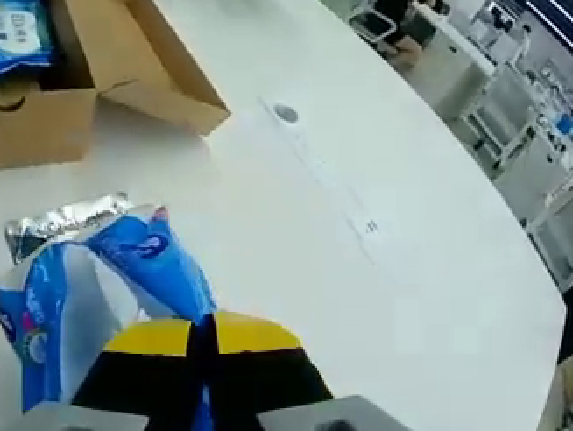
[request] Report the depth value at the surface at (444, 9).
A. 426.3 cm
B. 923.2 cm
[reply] A. 426.3 cm
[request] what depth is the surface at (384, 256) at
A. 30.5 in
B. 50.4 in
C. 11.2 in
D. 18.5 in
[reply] D. 18.5 in
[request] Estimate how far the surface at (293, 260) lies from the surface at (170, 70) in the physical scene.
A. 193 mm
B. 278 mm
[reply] B. 278 mm
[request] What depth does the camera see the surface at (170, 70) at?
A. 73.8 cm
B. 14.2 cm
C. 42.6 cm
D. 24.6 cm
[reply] C. 42.6 cm
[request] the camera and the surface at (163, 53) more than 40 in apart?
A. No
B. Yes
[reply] A. No
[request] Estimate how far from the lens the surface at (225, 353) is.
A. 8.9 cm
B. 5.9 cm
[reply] A. 8.9 cm
